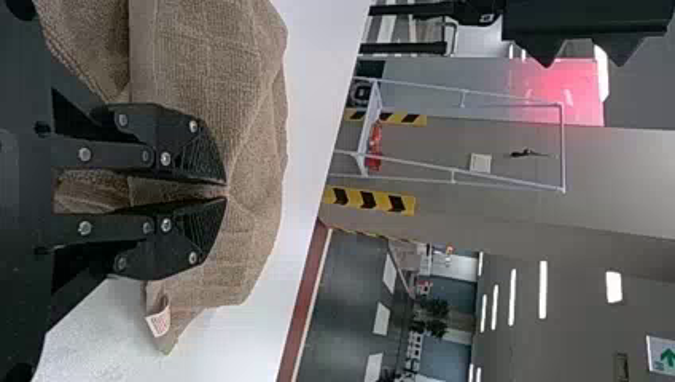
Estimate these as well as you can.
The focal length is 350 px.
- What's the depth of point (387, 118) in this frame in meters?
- 2.5 m
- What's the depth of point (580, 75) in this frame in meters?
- 2.3 m
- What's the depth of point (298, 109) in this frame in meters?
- 0.5 m
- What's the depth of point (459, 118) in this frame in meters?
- 2.3 m
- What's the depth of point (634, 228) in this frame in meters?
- 1.8 m
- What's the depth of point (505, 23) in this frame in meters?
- 1.8 m
